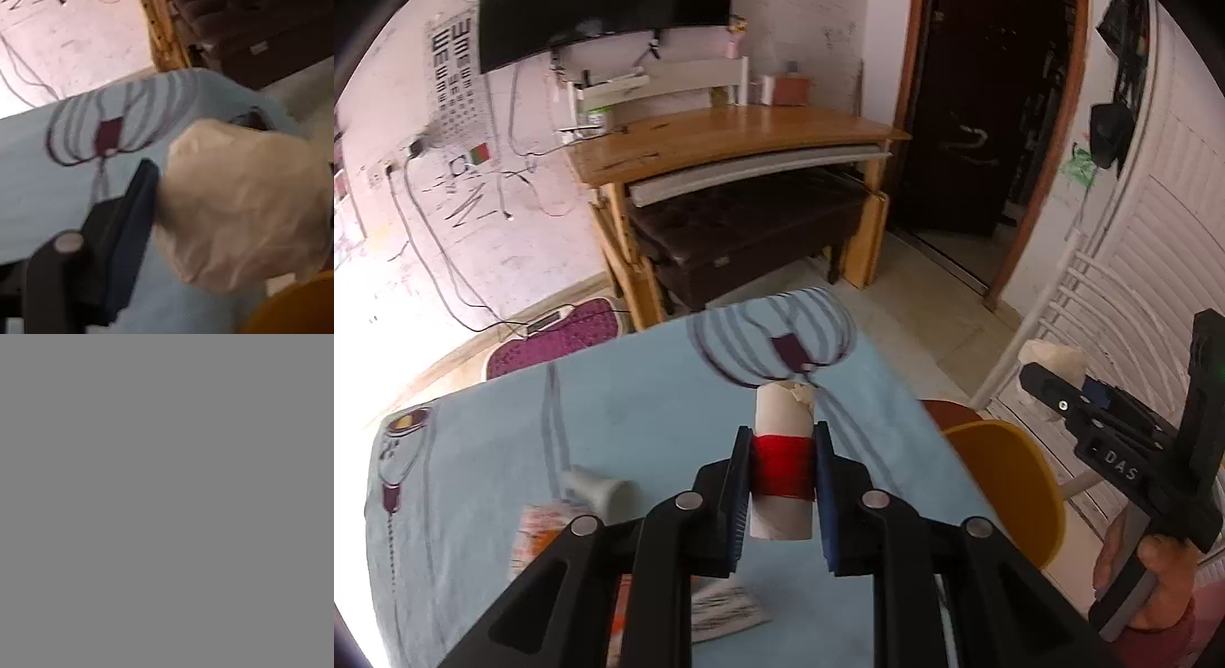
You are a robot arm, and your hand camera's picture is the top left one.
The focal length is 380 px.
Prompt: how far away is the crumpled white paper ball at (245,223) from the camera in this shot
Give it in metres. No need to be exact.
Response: 0.10m

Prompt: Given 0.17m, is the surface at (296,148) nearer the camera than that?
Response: Yep

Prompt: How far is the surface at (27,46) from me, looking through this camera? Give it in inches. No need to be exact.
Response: 61in

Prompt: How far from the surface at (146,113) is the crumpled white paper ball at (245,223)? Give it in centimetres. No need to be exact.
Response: 21cm

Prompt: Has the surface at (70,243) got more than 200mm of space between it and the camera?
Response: Nope

